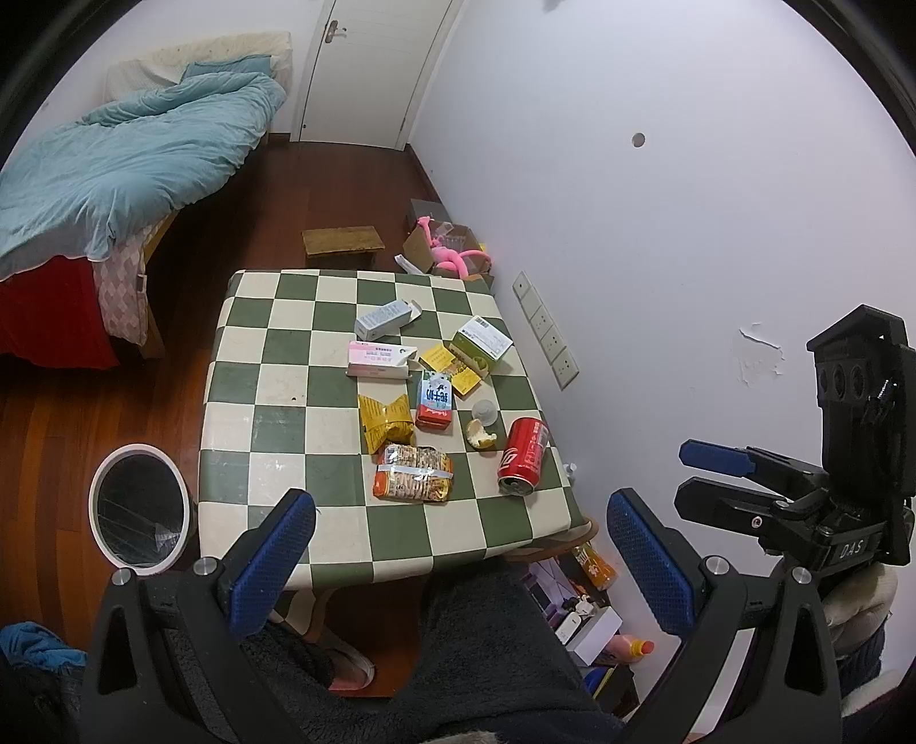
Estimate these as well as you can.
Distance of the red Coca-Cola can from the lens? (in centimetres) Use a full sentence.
The scene depth at the red Coca-Cola can is 48.0 centimetres.

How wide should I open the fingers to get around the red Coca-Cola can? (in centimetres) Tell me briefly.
The red Coca-Cola can is roughly 5.6 centimetres across.

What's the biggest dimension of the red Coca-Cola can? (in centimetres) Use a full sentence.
Based on the photo, the length of the red Coca-Cola can is estimated at 12.1 centimetres.

